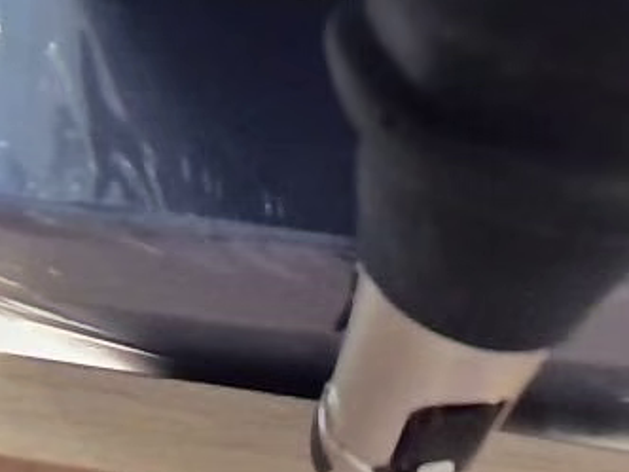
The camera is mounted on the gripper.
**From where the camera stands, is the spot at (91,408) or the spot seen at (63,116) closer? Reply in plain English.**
The nearer one is the spot seen at (63,116).

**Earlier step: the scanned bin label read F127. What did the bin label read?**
The bin label read F127.

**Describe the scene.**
A blurry close-up shows a thick black part joined to a silvery, tube-like section with a dark patch on it. Behind it is a glossy dark blue surface with pale reflections, above a greyish band. A light brown surface runs along the bottom.

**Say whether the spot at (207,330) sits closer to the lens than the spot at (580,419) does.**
Yes

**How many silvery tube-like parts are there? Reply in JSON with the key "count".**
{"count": 1}

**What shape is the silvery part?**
Roughly cylindrical, like a tube

